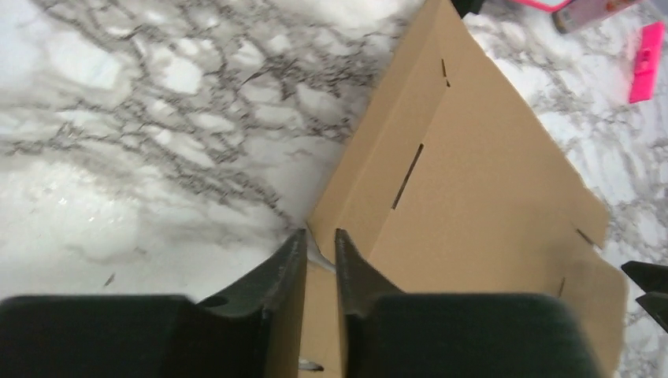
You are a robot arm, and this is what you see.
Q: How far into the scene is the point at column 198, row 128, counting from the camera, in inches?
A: 7.8 inches.
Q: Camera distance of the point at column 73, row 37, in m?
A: 0.170 meters.
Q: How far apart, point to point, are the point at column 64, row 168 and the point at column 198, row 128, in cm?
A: 6.7 centimeters.
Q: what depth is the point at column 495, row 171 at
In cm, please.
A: 32.4 centimeters.
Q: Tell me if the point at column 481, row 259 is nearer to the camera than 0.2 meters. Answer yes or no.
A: No.
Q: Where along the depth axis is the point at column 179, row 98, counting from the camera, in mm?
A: 193 millimeters.
